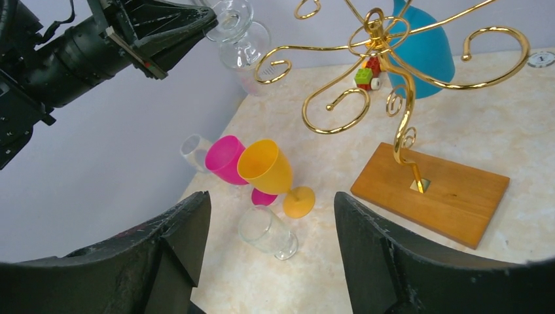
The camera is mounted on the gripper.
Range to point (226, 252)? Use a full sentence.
From the viewpoint of this photo, point (226, 252) is 61.7 cm away.
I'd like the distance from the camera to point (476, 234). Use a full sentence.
In camera coordinates, point (476, 234) has a depth of 39.5 cm.
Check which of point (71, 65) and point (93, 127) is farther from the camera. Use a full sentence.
Of the pair point (71, 65) and point (93, 127), the one farther out is point (93, 127).
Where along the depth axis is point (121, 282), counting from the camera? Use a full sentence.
From where the picture was taken, point (121, 282) is about 6.6 cm away.
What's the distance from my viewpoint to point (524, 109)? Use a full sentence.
Point (524, 109) is at a depth of 48.0 cm.
